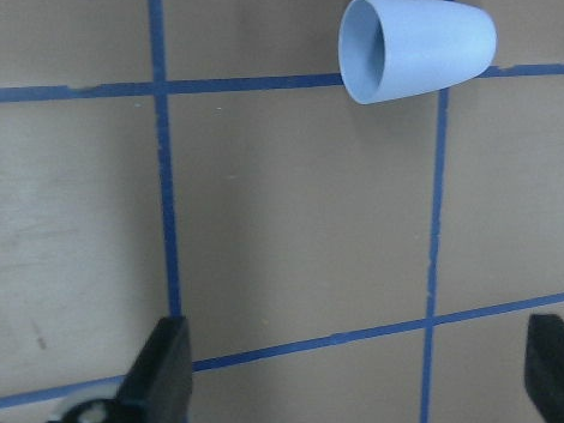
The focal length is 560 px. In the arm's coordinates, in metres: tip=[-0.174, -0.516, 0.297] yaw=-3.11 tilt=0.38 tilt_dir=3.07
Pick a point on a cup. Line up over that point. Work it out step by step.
Cup: at (405, 47)
Spot straight below the gripper: (195, 155)
Gap right in the picture ≈ 0.138 m
Gap up in the picture ≈ 0.078 m
Picture right, in the arm's axes = (cos(yaw), sin(yaw)) = (cos(-3.11), sin(-3.11)) = (-1.000, -0.032)
Picture up, in the arm's axes = (-sin(yaw), cos(yaw)) = (0.032, -1.000)
Move = gap right × picture right + gap up × picture up = 0.138 × (-1.000, -0.032) + 0.078 × (0.032, -1.000) = (-0.136, -0.082) m
New position = tip + move = (-0.174, -0.516) + (-0.136, -0.082) = (-0.310, -0.598) m
Length of the move = √((-0.136)² + (-0.082)²) = 0.159 m
Lined up to begin with (within 0.02 m)? 0.159 ≥ 0.02, so no
